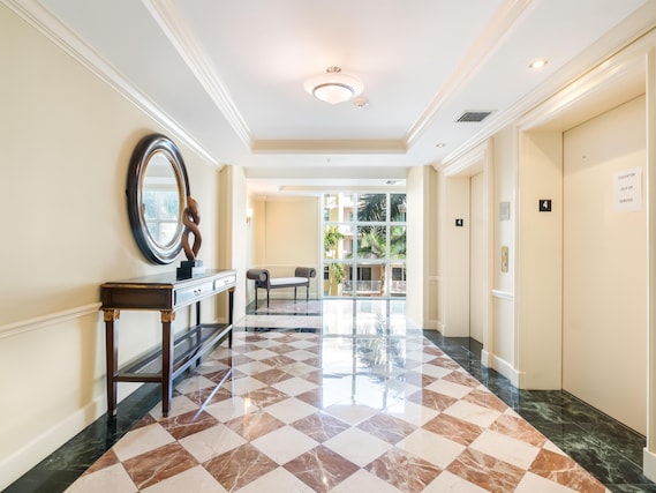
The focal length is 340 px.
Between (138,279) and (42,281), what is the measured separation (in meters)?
0.72

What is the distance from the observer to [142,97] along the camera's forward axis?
2873mm

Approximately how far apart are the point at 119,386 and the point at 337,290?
653 cm

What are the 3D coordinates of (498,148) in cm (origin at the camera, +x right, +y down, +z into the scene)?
(174, -101, 362)

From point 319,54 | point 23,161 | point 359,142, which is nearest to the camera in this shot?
point 23,161

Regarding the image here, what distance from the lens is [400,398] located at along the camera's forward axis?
2906mm

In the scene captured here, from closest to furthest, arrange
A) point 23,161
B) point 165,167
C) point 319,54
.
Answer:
point 23,161 → point 319,54 → point 165,167

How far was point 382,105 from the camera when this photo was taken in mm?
3634

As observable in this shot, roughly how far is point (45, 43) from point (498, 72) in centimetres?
298

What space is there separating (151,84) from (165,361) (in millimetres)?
2181

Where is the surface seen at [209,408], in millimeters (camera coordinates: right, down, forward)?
(-937, 1268, 2666)

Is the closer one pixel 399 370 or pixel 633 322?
pixel 633 322

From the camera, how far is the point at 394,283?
8824 mm

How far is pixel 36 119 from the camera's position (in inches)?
74.9

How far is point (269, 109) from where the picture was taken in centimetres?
371

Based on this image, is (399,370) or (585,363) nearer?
(585,363)

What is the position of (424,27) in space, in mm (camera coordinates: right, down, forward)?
(650, -1481, 2361)

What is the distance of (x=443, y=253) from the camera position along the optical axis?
5109mm

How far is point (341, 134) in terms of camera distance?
4.56 meters

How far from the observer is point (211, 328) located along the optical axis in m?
3.98

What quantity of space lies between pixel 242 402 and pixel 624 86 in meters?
3.51

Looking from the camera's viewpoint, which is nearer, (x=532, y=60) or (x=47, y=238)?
(x=47, y=238)

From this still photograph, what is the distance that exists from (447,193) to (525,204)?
1.97m
